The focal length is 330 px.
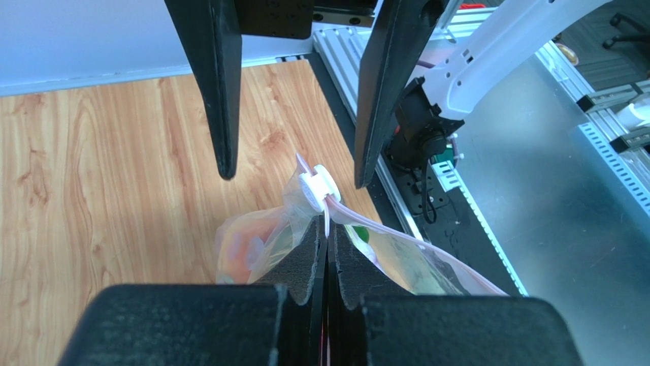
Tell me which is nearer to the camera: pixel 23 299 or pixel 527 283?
pixel 23 299

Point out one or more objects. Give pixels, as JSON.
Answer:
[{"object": "white slider", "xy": [319, 186]}, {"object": "pink zipper strip", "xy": [396, 233]}]

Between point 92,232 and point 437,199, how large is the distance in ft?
1.591

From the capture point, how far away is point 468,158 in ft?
1.914

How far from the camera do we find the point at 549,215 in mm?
562

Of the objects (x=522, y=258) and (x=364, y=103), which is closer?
(x=364, y=103)

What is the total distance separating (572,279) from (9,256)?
2.520 feet

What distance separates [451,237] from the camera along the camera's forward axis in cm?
50.4

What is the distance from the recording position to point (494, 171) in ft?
1.908

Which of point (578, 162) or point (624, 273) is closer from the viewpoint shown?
point (624, 273)

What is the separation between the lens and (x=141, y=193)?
443mm

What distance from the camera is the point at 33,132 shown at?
1.478 feet

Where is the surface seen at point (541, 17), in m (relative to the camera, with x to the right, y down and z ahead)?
(0.199, -0.159, 0.307)

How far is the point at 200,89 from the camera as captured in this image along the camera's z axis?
0.132 meters

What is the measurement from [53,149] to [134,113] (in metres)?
0.114

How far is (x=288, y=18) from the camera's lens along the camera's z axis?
0.164m

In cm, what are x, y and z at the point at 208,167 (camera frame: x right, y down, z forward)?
(-17.6, -2.7, 48.0)

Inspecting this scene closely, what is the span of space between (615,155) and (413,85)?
1.688ft
